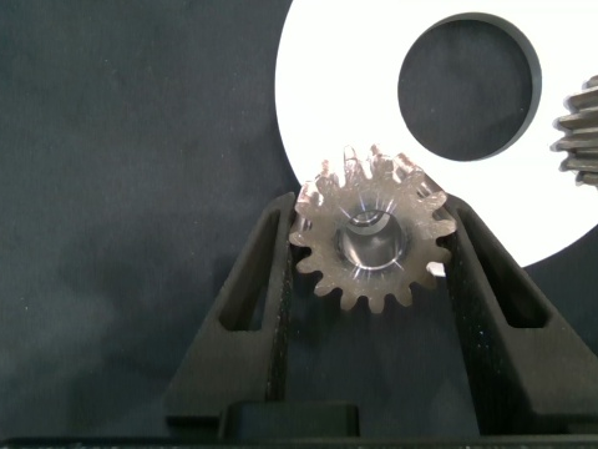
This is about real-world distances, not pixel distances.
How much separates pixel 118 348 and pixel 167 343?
22mm

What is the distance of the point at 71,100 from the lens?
160 mm

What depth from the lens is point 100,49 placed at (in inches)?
6.12

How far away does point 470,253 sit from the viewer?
9.2 centimetres

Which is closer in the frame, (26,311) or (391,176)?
(391,176)

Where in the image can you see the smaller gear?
(332, 270)

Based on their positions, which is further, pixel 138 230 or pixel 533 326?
pixel 138 230

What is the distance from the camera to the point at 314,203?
101 mm

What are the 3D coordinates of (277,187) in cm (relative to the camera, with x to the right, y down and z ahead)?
(-0.8, -1.4, 15.6)

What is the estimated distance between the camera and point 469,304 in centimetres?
8.9

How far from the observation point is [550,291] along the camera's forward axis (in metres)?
0.15

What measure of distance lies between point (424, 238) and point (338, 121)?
2.49 inches

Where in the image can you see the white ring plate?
[334,86]

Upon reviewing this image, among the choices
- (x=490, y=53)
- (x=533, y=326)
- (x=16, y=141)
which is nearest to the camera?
(x=533, y=326)

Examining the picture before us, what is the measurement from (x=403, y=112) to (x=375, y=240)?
0.07 m

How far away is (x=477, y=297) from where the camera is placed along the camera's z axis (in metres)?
0.08

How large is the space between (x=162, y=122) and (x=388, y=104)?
0.09 m

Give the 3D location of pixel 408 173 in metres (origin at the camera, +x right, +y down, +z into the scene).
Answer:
(0.027, -0.012, 0.097)

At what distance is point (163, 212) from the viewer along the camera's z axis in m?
0.16
